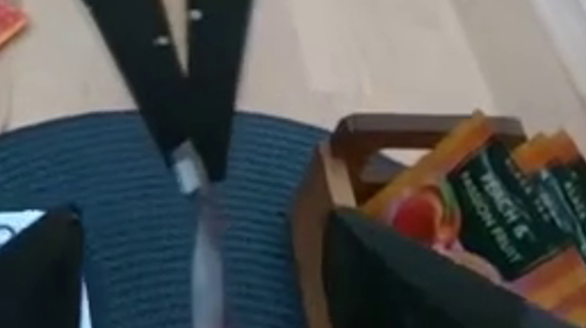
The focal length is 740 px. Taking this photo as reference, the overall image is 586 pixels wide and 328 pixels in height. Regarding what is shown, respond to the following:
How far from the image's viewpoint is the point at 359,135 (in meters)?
0.272

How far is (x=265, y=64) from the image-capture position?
0.371 m

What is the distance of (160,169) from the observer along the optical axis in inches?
12.36

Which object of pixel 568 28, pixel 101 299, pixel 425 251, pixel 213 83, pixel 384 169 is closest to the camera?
pixel 425 251

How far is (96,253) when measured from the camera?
28.3 centimetres

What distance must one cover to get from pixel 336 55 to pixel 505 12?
0.113m

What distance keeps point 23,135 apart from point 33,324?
0.833ft

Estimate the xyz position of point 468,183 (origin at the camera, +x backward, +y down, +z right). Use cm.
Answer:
(-27.2, 0.6, 5.8)

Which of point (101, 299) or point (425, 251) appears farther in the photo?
point (101, 299)

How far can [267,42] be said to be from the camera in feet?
1.248

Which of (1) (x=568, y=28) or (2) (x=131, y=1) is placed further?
(1) (x=568, y=28)

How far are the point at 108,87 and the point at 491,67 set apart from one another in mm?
201

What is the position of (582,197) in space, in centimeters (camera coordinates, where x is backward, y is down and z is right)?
(-26.9, 1.0, 9.3)

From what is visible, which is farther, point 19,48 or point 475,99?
point 475,99

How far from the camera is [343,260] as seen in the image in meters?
0.105

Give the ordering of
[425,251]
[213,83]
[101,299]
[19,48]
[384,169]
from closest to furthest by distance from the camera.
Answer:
[425,251] < [213,83] < [101,299] < [384,169] < [19,48]

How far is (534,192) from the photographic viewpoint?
0.866ft

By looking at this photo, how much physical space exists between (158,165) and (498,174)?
0.134 meters

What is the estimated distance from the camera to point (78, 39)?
0.349 metres

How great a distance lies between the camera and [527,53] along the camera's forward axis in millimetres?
423

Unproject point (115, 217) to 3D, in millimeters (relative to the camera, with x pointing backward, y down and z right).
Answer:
(-294, 22, -72)

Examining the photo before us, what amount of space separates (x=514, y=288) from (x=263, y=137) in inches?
5.01

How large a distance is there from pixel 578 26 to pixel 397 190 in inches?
8.56
